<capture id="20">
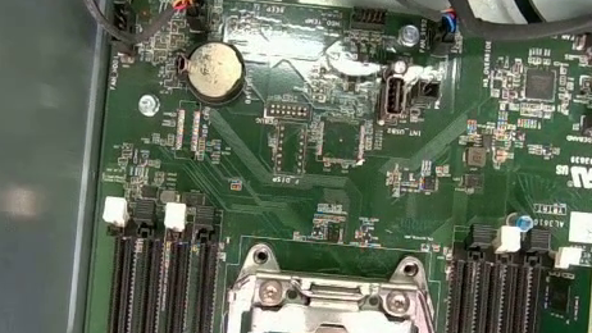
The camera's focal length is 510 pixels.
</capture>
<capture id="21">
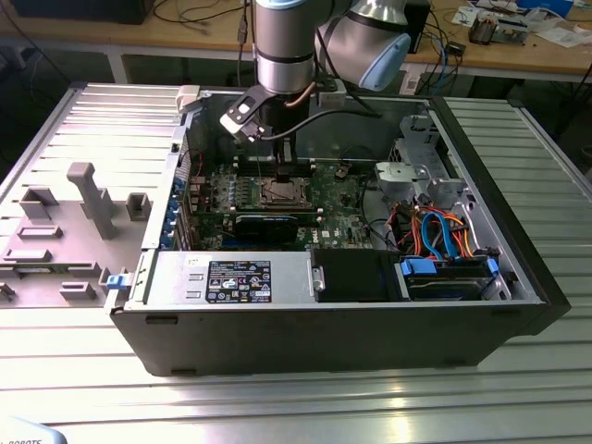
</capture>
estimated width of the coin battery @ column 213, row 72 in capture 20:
2.2 cm
